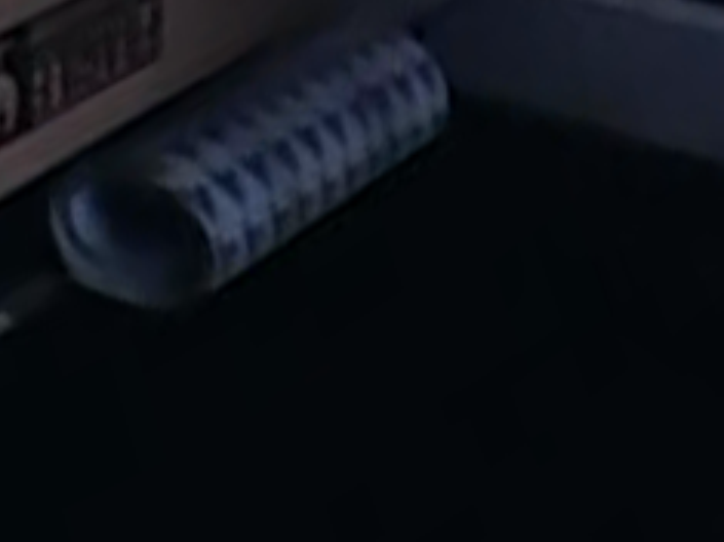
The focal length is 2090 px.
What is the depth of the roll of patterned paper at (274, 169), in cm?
119.3
